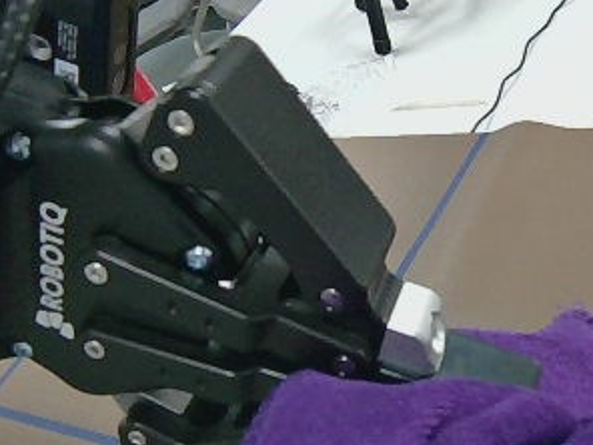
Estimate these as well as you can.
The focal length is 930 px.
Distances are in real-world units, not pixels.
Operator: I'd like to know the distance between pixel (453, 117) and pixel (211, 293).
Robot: roughly 95.2 centimeters
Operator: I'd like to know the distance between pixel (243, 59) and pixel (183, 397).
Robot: roughly 9.8 centimeters
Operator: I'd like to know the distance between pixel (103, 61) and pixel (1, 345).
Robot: roughly 7.5 centimeters
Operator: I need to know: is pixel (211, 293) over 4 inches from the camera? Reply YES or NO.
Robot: YES
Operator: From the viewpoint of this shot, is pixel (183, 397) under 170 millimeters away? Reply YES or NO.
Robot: NO
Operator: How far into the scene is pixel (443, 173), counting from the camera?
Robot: roughly 86.6 centimeters
